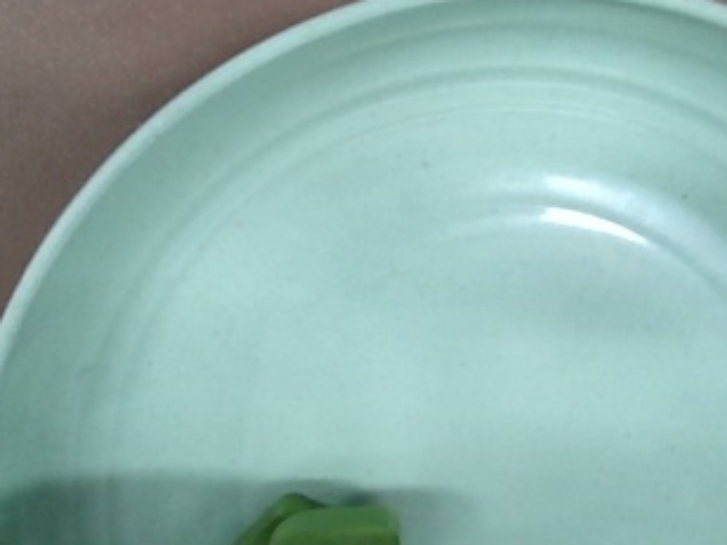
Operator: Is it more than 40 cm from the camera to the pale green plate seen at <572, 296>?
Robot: No
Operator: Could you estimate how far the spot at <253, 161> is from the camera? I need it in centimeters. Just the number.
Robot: 16
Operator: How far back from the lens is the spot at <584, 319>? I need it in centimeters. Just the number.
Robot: 18
